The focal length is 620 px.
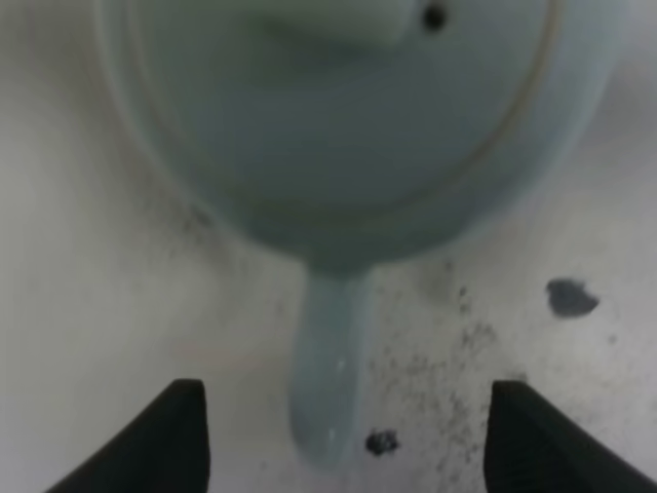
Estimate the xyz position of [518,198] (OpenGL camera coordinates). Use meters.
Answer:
(0.044, 0.010, -0.144)

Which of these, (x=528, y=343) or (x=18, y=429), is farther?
(x=18, y=429)

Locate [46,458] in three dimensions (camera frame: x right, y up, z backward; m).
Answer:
(-0.085, -0.065, -0.191)

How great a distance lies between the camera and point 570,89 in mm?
130

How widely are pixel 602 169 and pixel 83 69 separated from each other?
12.6cm

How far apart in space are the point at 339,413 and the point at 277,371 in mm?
21

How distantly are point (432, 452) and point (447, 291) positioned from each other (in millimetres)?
47

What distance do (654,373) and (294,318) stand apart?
0.298 feet

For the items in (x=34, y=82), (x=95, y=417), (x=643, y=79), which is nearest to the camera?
(x=643, y=79)

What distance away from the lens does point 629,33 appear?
0.134 metres

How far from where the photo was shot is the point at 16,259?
173 millimetres

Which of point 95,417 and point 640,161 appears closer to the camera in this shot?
point 640,161

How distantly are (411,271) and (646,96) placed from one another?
65 millimetres

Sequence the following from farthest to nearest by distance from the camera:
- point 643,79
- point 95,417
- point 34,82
point 95,417, point 34,82, point 643,79

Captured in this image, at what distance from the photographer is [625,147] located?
141 mm

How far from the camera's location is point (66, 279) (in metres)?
0.173

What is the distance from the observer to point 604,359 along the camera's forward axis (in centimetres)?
15.7

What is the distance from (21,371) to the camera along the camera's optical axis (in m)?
0.184

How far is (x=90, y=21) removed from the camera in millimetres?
151

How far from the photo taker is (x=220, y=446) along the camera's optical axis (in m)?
0.181

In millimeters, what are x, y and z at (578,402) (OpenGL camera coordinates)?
(64, -40, -161)

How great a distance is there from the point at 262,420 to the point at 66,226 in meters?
0.075
